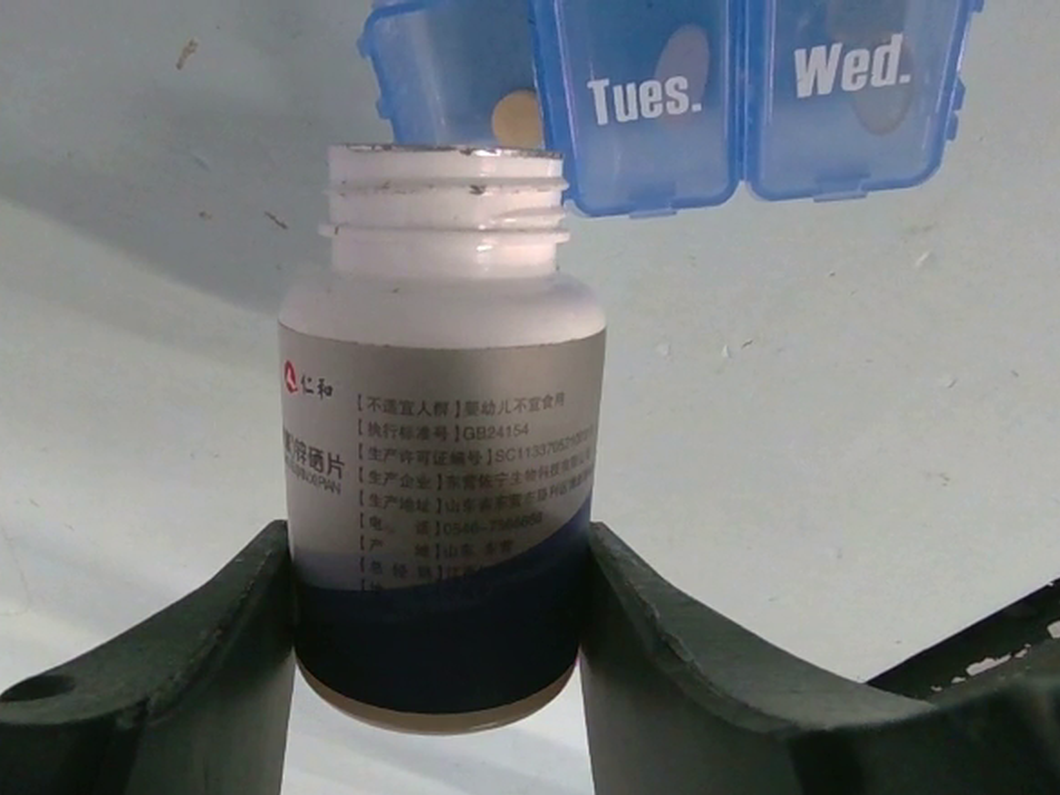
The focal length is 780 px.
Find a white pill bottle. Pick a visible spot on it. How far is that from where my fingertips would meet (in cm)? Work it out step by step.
Where the fingertips would meet: at (448, 535), depth ≈ 14.9 cm
White pill bottle: at (443, 335), depth ≈ 10.0 cm
Forward = object depth - fingertip depth = 10.0 - 14.9 = -4.9 cm
Right of the fingertips ≈ 0.0 cm
Down from the fingertips ≈ -3.2 cm
Straight-line distance = √(forward² + right² + down²) = √((-4.9)² + 0.0² + (-3.2)²) = 5.9 cm
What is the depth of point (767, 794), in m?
0.060
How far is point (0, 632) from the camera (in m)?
0.392
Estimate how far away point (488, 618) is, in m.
0.113
